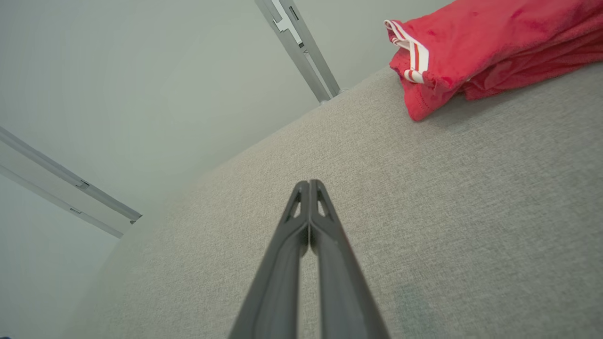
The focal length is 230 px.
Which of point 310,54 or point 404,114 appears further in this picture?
point 310,54

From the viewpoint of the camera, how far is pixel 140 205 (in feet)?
3.394

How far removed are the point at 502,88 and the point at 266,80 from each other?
60.3 centimetres

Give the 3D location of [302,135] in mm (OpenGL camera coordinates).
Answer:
(1, 51, -367)

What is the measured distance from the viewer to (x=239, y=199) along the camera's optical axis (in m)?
0.334

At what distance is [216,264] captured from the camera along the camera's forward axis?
0.269 meters

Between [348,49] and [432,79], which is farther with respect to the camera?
[348,49]

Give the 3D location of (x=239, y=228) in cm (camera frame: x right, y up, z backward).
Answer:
(-7.6, -7.5, -28.8)

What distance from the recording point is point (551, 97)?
17.7 cm

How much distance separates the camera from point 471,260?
14.2cm

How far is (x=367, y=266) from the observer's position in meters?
0.173

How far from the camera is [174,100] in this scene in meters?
0.729

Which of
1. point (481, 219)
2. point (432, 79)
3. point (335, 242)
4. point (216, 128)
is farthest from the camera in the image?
point (216, 128)

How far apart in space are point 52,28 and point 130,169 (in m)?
0.500

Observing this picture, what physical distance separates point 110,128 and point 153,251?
630 millimetres

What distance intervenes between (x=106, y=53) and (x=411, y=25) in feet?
2.581

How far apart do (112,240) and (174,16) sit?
893 mm

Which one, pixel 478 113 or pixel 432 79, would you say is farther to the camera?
pixel 478 113

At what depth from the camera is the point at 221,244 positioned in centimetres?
28.7

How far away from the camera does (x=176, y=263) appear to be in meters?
0.319

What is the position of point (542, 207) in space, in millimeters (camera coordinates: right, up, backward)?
(149, -24, -138)

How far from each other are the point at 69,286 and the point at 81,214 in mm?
272

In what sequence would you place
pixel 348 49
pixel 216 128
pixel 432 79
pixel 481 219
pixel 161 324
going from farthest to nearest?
pixel 216 128 → pixel 348 49 → pixel 161 324 → pixel 432 79 → pixel 481 219
